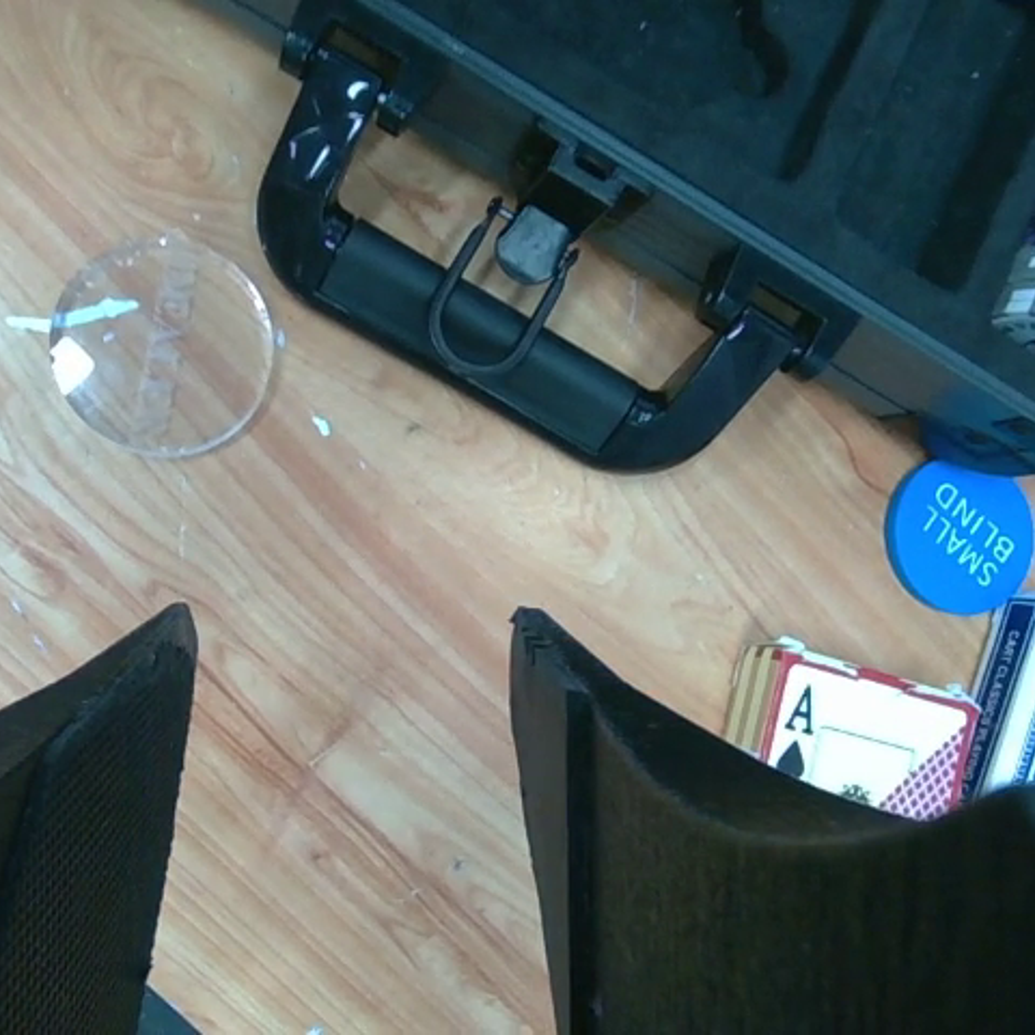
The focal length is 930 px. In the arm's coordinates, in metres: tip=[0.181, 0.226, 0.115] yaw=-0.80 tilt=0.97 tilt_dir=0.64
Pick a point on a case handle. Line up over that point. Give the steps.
Case handle: at (632, 430)
Spot straight below the gripper: (295, 617)
Offset right in the image ≈ 0.088 m
Offset up in the image ≈ 0.051 m
Image right, in the arm's axes = (cos(yaw), sin(yaw)) = (cos(-0.80), sin(-0.80)) = (0.697, -0.717)
Image up, in the arm's axes = (-sin(yaw), cos(yaw)) = (0.717, 0.697)
Move = offset right × image right + offset up × image up = 0.088 × (0.697, -0.717) + 0.051 × (0.717, 0.697) = (0.098, -0.028) m
Goal = tip + move = (0.181, 0.226) + (0.098, -0.028) = (0.279, 0.198) m
Distance to move = √(0.098² + (-0.028)²) = 0.102 m
Lined up to begin with (within 0.02 m)? 0.102 ≥ 0.02, so no
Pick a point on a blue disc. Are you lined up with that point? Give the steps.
Blue disc: at (956, 522)
Spot straight below the gripper: (295, 617)
Offset right in the image ≈ 0.204 m
Offset up in the image ≈ 0.029 m
Image right, in the arm's axes = (cos(yaw), sin(yaw)) = (cos(-0.80), sin(-0.80)) = (0.697, -0.717)
Image up, in the arm's axes = (-sin(yaw), cos(yaw)) = (0.717, 0.697)
Move = offset right × image right + offset up × image up = 0.204 × (0.697, -0.717) + 0.029 × (0.717, 0.697) = (0.163, -0.126) m
Goal = tip + move = (0.181, 0.226) + (0.163, -0.126) = (0.344, 0.100) m
Distance to move = √(0.163² + (-0.126)²) = 0.206 m
Lined up (within 0.02 m)? 0.206 ≥ 0.02, so no
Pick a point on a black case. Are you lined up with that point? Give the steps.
Black case: at (798, 149)
Spot straight below the gripper: (295, 617)
Offset right in the image ≈ 0.122 m
Offset up in the image ≈ 0.120 m
Image right, in the arm's axes = (cos(yaw), sin(yaw)) = (cos(-0.80), sin(-0.80)) = (0.697, -0.717)
Image up, in the arm's axes = (-sin(yaw), cos(yaw)) = (0.717, 0.697)
Move = offset right × image right + offset up × image up = 0.122 × (0.697, -0.717) + 0.120 × (0.717, 0.697) = (0.171, -0.004) m
Goal = tip + move = (0.181, 0.226) + (0.171, -0.004) = (0.352, 0.222) m
Distance to move = √(0.171² + (-0.004)²) = 0.171 m
Lined up (within 0.02 m)? 0.171 ≥ 0.02, so no
